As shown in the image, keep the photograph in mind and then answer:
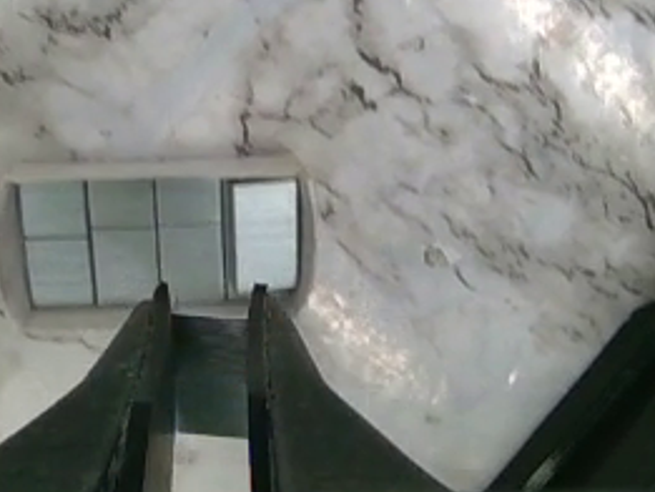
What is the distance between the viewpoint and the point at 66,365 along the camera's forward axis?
0.203 metres

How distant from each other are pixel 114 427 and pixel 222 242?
0.325ft

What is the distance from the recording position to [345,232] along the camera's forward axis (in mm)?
198

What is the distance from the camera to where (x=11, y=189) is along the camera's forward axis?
186 millimetres

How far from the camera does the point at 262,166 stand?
190 mm

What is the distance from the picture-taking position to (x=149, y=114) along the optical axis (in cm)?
18.4

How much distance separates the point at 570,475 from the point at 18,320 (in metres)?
0.119

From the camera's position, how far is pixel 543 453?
0.716ft

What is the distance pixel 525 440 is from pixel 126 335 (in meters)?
0.123

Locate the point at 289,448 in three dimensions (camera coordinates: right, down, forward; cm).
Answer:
(-0.4, 1.8, 9.0)

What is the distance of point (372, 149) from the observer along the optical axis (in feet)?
0.629

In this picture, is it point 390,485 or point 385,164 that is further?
point 385,164

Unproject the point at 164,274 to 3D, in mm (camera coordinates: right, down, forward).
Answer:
(-33, 6, 195)

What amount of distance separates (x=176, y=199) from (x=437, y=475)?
0.087 m

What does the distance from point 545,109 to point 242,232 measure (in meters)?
0.063

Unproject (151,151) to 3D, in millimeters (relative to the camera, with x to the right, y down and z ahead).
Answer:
(-34, -18, 187)

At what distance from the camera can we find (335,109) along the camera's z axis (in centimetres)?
18.8

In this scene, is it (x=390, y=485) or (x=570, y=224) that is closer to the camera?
(x=390, y=485)

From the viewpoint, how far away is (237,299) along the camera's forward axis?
7.66 inches

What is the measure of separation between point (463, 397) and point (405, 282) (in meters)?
0.031
